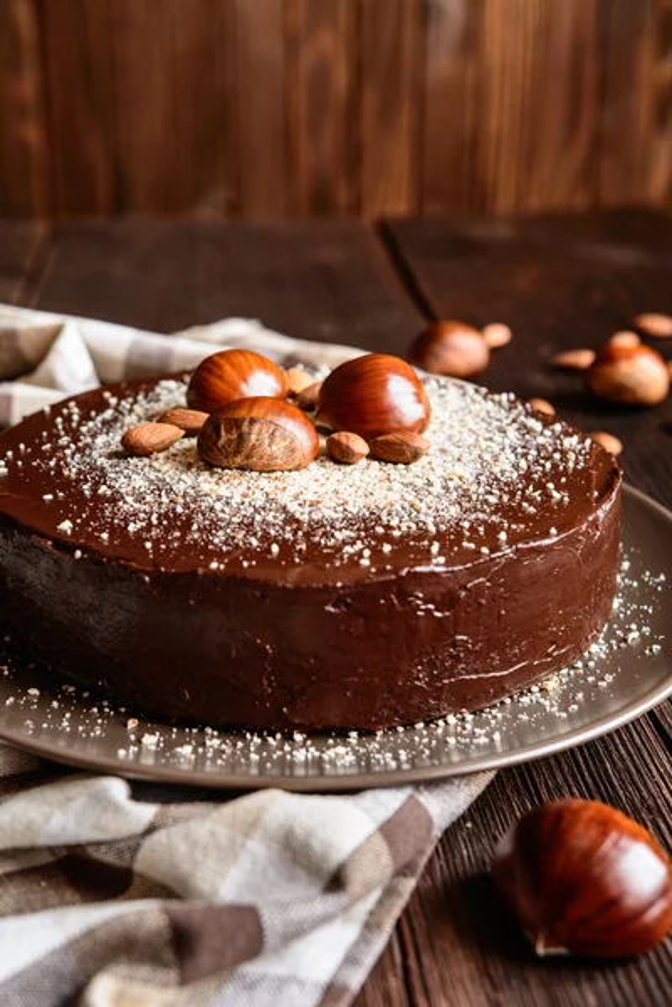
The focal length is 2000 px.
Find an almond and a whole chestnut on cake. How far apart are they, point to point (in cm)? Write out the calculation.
Almond: pixel (150, 438), depth ≈ 60.0 cm
Whole chestnut on cake: pixel (259, 437), depth ≈ 58.1 cm
Gap in the image plane ≈ 3.4 cm
Depth gap = 60.0 - 58.1 = 1.9 cm
Total distance = sqrt(gap in the image plane^2 + depth gap^2) = sqrt(3.4^2 + 1.9^2) = 3.9 cm
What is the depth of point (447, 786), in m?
0.532
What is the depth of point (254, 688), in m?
0.544
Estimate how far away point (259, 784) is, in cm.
52.0
